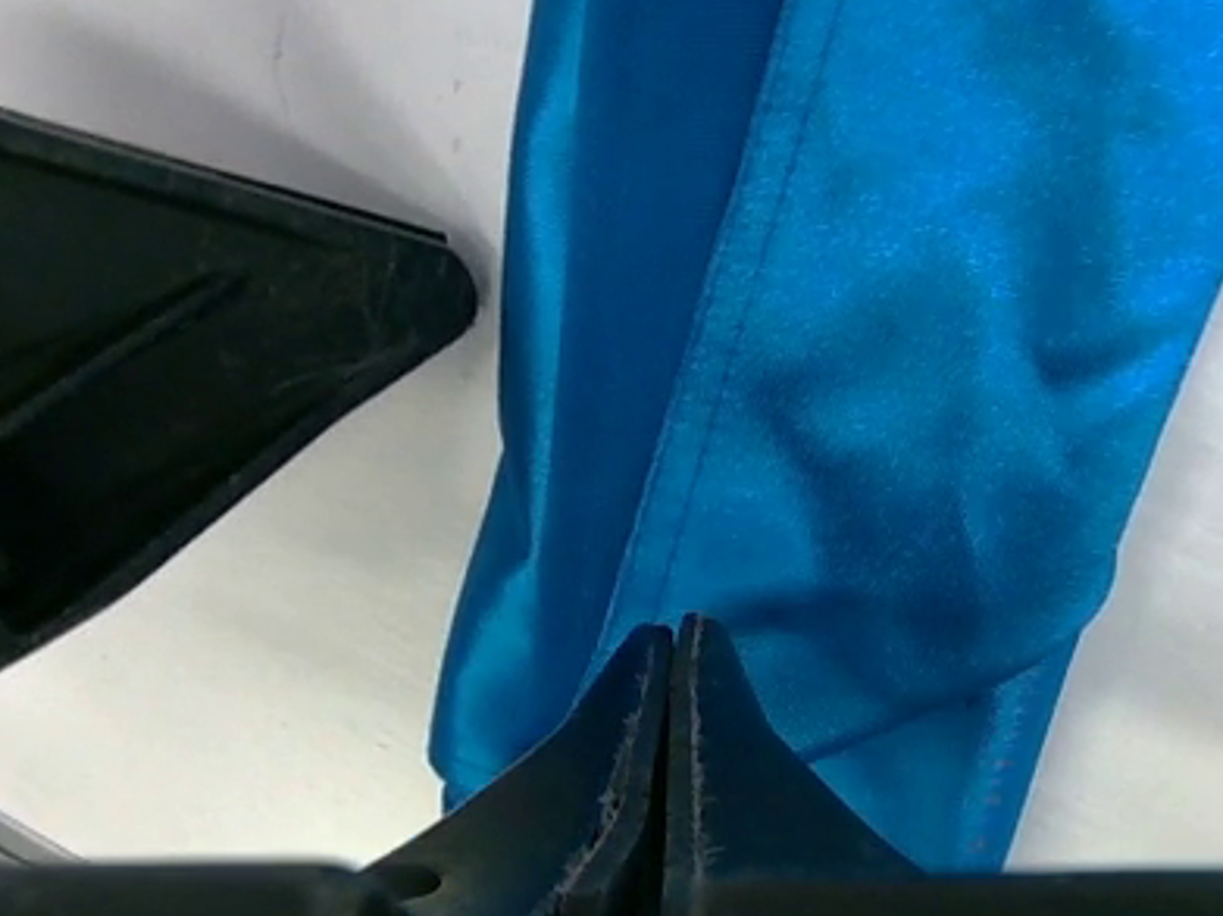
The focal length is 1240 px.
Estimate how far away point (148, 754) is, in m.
0.251
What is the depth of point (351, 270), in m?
0.169
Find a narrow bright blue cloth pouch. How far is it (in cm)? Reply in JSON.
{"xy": [921, 32], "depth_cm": 14.3}
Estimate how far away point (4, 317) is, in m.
0.142
